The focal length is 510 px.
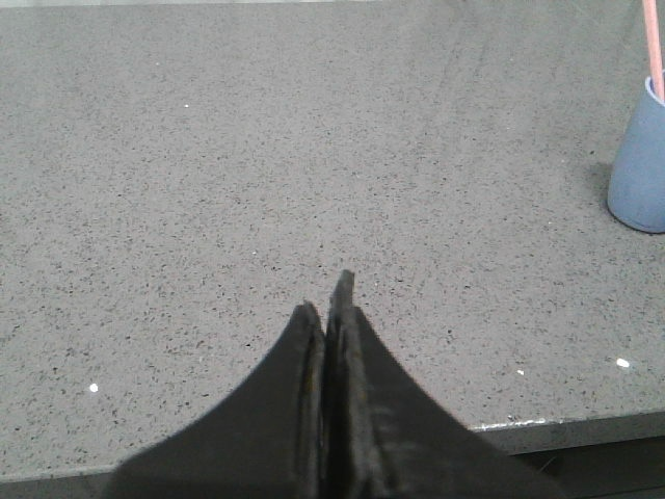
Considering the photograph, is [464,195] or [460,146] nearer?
[464,195]

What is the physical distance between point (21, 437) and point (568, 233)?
0.39 meters

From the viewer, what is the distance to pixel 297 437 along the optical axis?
2.62 inches

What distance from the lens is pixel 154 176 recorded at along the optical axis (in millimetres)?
442

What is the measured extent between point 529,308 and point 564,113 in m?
0.27

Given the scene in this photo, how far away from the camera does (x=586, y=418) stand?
290 millimetres

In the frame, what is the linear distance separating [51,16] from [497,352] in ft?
2.32

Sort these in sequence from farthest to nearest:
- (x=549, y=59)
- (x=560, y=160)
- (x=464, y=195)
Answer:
(x=549, y=59), (x=560, y=160), (x=464, y=195)

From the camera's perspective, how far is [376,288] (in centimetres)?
35.5

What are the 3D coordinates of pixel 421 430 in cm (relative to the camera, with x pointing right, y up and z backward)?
(1.2, -2.8, -7.0)

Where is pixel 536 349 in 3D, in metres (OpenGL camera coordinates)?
(0.127, -0.077, -0.321)

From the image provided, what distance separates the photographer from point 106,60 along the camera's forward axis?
59.9 centimetres

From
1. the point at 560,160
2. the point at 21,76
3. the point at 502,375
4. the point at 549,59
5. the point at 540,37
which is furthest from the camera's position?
the point at 540,37

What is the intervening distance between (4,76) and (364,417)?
646 mm

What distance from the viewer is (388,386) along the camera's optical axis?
8.3 centimetres

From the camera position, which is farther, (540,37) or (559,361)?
(540,37)

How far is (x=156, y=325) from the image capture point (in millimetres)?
330

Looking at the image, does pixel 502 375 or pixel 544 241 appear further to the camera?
pixel 544 241

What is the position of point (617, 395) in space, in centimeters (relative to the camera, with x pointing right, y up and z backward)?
(16.6, -9.8, -29.9)

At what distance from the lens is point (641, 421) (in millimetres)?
296

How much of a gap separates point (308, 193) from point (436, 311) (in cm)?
15.1

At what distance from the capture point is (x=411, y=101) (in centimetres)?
54.2

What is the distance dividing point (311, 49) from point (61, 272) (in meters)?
0.40
